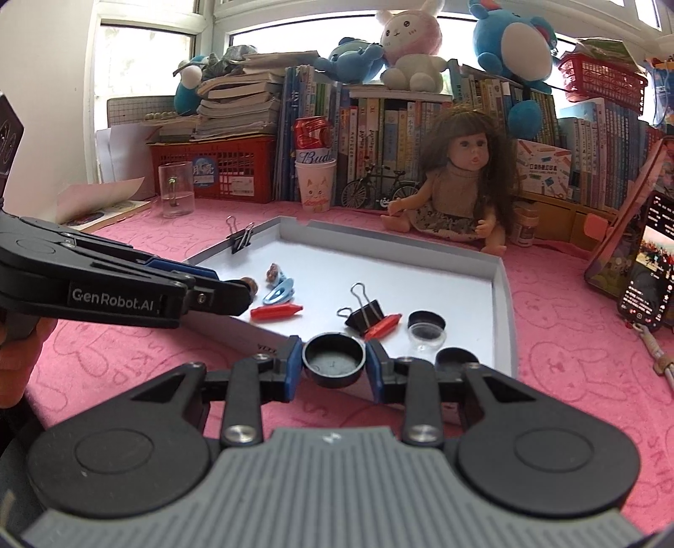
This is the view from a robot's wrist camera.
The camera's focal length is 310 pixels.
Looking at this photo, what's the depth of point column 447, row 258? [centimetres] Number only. 36.6
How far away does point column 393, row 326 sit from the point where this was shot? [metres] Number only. 0.260
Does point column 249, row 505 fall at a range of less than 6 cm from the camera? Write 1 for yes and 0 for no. 1
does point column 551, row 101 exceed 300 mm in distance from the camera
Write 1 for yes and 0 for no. 1
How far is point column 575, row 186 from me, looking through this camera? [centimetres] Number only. 45.7
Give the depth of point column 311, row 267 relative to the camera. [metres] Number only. 0.371
